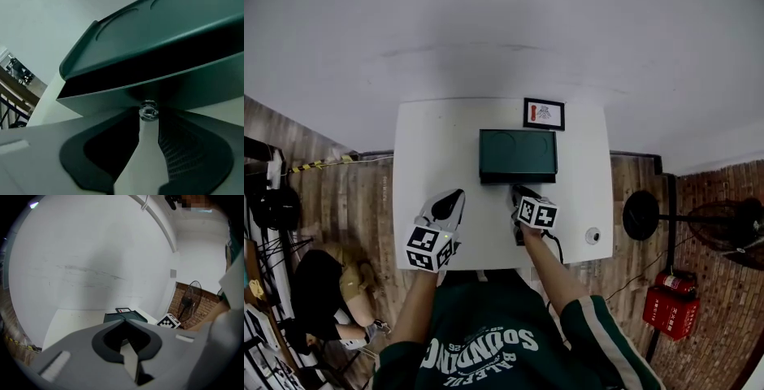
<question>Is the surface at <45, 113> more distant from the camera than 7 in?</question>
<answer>yes</answer>
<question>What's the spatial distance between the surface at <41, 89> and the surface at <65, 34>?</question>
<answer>115.3 in</answer>
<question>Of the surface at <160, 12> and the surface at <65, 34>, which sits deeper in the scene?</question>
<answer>the surface at <65, 34></answer>
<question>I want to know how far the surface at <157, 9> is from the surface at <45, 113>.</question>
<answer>15.2 in</answer>
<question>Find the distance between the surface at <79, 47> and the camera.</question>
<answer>7.6 in</answer>
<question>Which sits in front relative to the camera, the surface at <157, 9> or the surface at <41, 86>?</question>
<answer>the surface at <157, 9></answer>
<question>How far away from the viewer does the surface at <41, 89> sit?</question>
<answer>115.2 in</answer>
